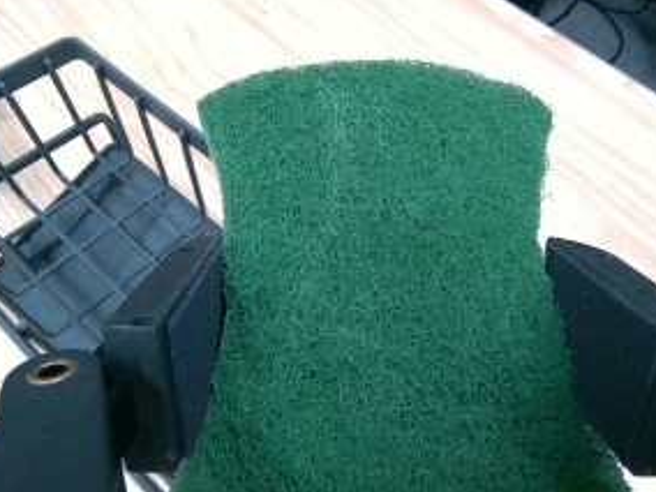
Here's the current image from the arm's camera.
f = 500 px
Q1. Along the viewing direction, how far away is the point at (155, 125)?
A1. 33.0 centimetres

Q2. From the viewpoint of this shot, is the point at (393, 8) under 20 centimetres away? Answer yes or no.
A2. No

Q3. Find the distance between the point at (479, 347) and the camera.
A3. 8.1 centimetres

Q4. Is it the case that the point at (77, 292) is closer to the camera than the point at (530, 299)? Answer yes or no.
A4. No

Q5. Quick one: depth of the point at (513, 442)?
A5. 7.7 centimetres

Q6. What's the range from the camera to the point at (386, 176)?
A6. 8.8 centimetres

